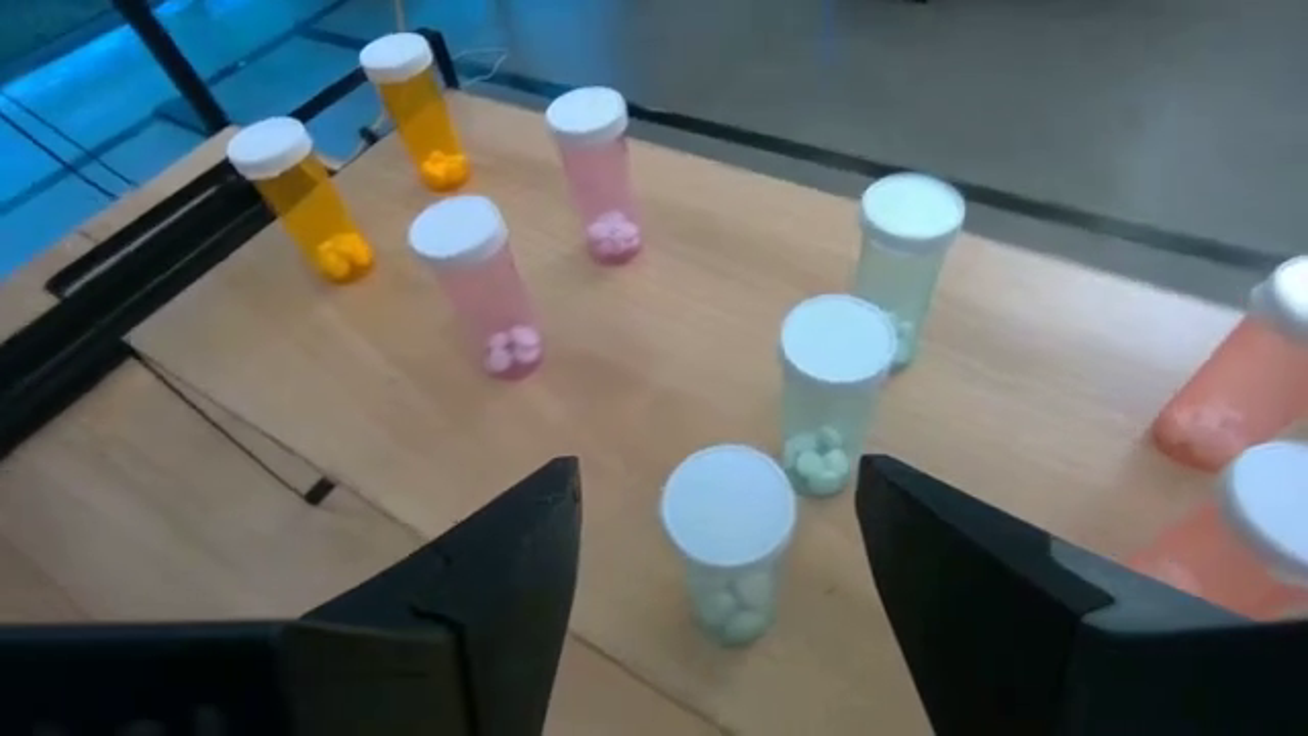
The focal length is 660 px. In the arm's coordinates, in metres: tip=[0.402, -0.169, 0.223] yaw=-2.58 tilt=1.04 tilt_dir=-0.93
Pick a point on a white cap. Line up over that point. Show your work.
White cap: at (728, 493)
Spot straight below the gripper: (738, 533)
Offset right in the picture ~ -0.001 m
Offset up in the picture ~ 0.009 m
Picture right, in the arm's axes = (cos(yaw), sin(yaw)) = (cos(-2.58), sin(-2.58)) = (-0.846, -0.533)
Picture up, in the arm's axes = (-sin(yaw), cos(yaw)) = (0.533, -0.846)
Move = offset right * picture right + offset up * picture up = -0.001 * (-0.846, -0.533) + 0.009 * (0.533, -0.846) = (0.006, -0.007) m
Goal = tip + move = (0.402, -0.169) + (0.006, -0.007) = (0.408, -0.176) m
Length of the move = sqrt(0.006**2 + (-0.007)**2) = 0.009 m
Already lined up (within 0.02 m)? 0.009 < 0.02, so yes
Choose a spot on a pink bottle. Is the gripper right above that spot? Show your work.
Pink bottle: at (456, 232)
Spot straight below the gripper: (738, 533)
Offset right in the picture ~ -0.073 m
Offset up in the picture ~ 0.094 m
Picture right, in the arm's axes = (cos(yaw), sin(yaw)) = (cos(-2.58), sin(-2.58)) = (-0.846, -0.533)
Picture up, in the arm's axes = (-sin(yaw), cos(yaw)) = (0.533, -0.846)
Move = offset right * picture right + offset up * picture up = -0.073 * (-0.846, -0.533) + 0.094 * (0.533, -0.846) = (0.112, -0.041) m
Goal = tip + move = (0.402, -0.169) + (0.112, -0.041) = (0.514, -0.210) m
Length of the move = sqrt(0.112**2 + (-0.041)**2) = 0.119 m
Lined up (within 0.02 m)? 0.119 >= 0.02, so no
